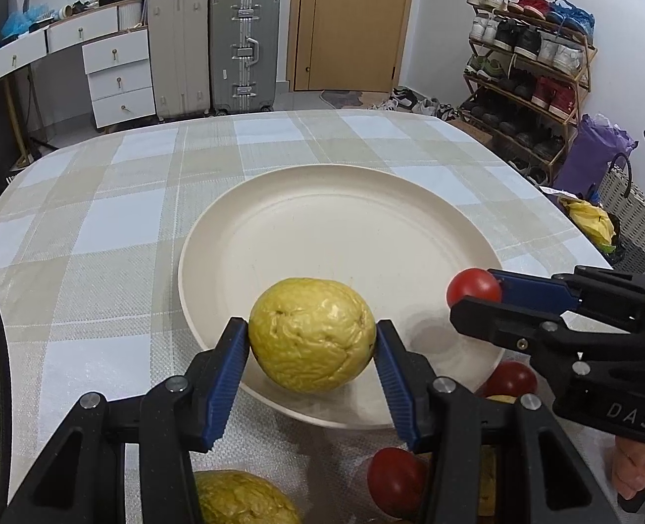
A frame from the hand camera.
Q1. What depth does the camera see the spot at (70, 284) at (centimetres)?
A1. 15.5cm

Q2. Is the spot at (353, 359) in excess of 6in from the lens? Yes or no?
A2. No

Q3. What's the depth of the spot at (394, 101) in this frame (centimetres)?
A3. 167.2cm

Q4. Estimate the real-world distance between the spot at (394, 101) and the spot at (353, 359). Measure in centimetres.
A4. 192.9cm

